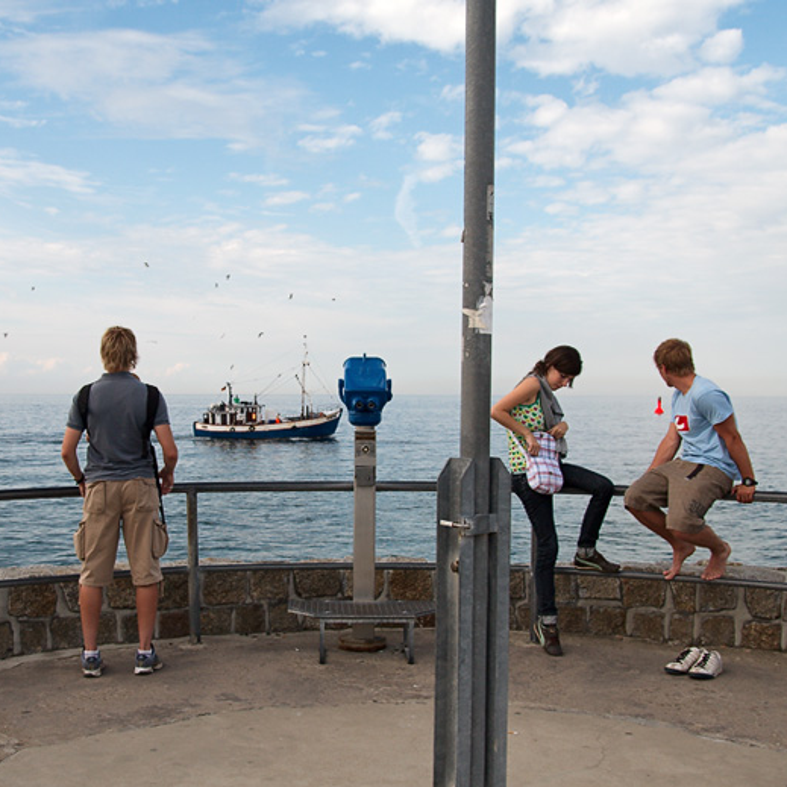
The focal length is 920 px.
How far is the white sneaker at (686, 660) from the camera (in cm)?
510.2
